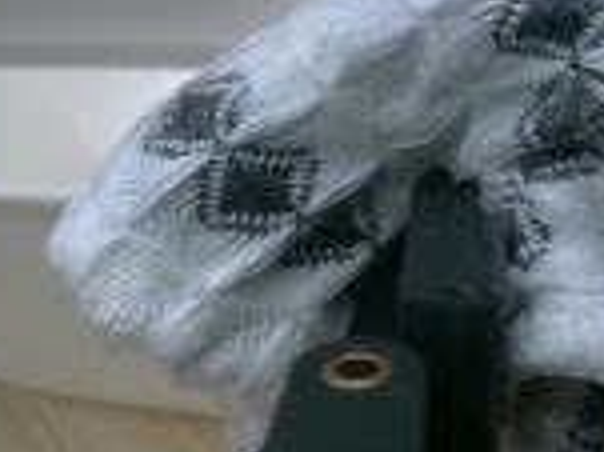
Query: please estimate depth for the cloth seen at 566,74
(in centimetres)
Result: ~7.4 centimetres.
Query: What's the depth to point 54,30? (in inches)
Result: ~4.0 inches.
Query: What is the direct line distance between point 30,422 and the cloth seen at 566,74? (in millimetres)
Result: ~188 millimetres.
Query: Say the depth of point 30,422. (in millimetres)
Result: ~229 millimetres.
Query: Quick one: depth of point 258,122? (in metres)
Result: ~0.080 metres.
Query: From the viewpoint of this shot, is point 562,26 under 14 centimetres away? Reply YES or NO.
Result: YES.
